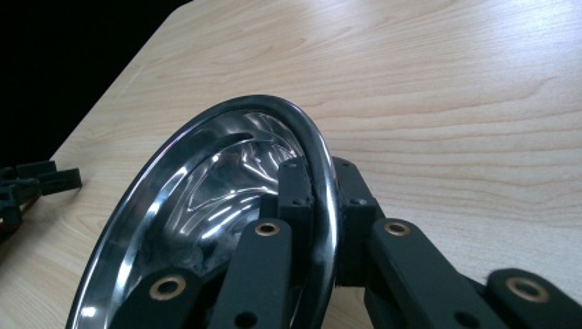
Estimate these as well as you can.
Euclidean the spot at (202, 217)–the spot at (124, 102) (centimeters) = 38.8
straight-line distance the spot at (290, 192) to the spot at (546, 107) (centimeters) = 15.0
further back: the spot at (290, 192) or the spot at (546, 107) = spot at (546, 107)
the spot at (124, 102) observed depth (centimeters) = 46.7
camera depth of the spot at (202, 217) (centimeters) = 16.7
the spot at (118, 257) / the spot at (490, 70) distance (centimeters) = 23.5
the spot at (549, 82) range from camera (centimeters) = 15.5
